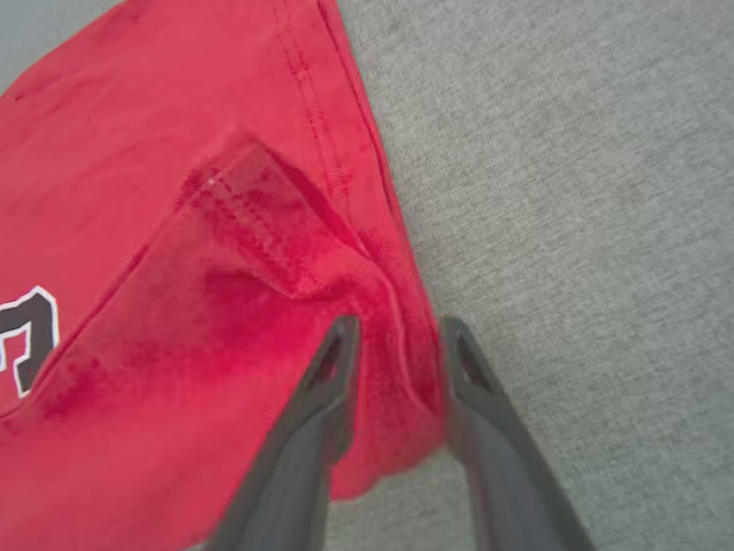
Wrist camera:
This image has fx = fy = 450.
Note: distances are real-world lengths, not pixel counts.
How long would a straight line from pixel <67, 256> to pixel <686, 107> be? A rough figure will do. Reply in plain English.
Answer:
Pixel <67, 256> and pixel <686, 107> sit about 22 centimetres from each other.
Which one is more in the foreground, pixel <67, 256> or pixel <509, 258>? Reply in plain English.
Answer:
Pixel <67, 256> and pixel <509, 258> differ in depth, and the closer of them is pixel <509, 258>.
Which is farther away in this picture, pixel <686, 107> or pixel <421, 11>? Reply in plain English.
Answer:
Of pixel <686, 107> and pixel <421, 11>, the one sitting further away is pixel <421, 11>.
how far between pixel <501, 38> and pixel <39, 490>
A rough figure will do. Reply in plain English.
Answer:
The distance from pixel <501, 38> to pixel <39, 490> is 22 centimetres.
